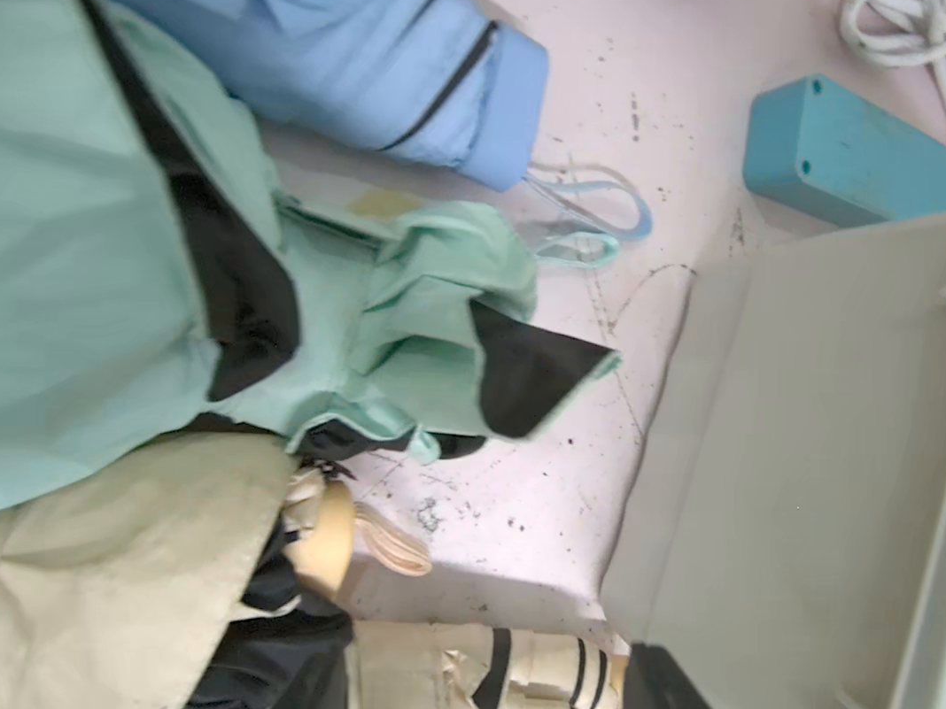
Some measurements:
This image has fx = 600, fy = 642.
If the small teal block near (838, 160) slid sideways at a constant speed, which way, right or left, would get it out of the photo sooner?
a) left
b) right
b) right
If this photo were mirrored horizontally, on which side of the small teal block near (838, 160) would the gripper appear, left or right?
a) left
b) right
b) right
